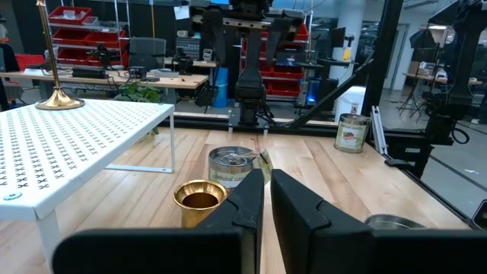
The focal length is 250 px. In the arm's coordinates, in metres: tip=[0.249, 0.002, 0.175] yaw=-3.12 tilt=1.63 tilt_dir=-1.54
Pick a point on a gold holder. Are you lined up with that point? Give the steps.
Gold holder: pixel (59, 102)
Going straight down, the gripper lands: below the image
Gap right in the image: about -0.307 m
Gap up in the image: about 0.287 m
Image right, in the arm's axes = (cos(yaw), sin(yaw)) = (cos(-3.12), sin(-3.12)) = (-1.000, -0.022)
Image up, in the arm's axes = (-sin(yaw), cos(yaw)) = (0.022, -1.000)
Move = gap right * image right + gap up * image up = -0.307 * (-1.000, -0.022) + 0.287 * (0.022, -1.000) = (0.313, -0.280) m
New position = tip + move = (0.249, 0.002) + (0.313, -0.280) = (0.562, -0.278) m
Length of the move = sqrt(0.313^2 + (-0.280)^2) = 0.420 m
Lined up (within 0.02 m)? 0.420 >= 0.02, so no
